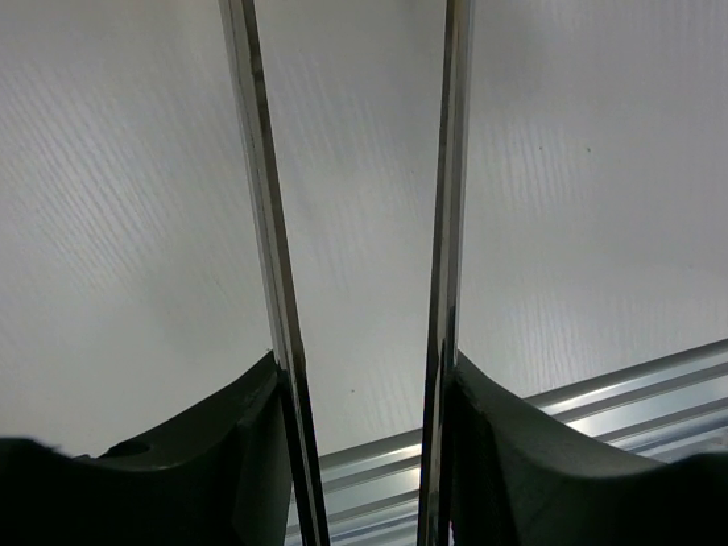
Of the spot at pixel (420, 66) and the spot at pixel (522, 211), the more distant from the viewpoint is the spot at pixel (522, 211).
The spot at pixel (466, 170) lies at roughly 0.23 metres from the camera.
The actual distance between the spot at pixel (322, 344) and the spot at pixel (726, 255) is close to 0.22 metres.
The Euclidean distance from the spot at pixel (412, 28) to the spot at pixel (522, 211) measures 0.10 metres.
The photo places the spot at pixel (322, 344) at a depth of 0.27 metres.
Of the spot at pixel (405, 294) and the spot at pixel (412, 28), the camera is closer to the spot at pixel (412, 28).
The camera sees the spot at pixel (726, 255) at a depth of 0.27 metres.
